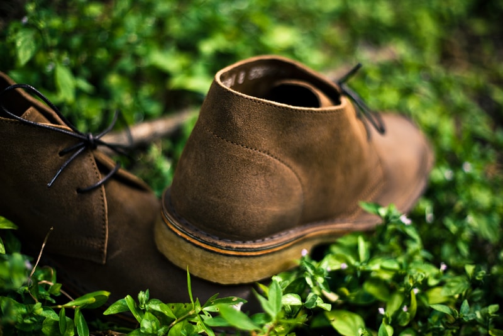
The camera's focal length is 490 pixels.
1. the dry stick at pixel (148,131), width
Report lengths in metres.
about 0.022 m
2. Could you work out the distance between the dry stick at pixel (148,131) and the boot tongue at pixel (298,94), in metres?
about 0.180 m
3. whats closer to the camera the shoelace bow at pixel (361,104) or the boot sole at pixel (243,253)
the boot sole
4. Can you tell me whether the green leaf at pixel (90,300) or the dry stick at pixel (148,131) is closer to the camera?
the green leaf
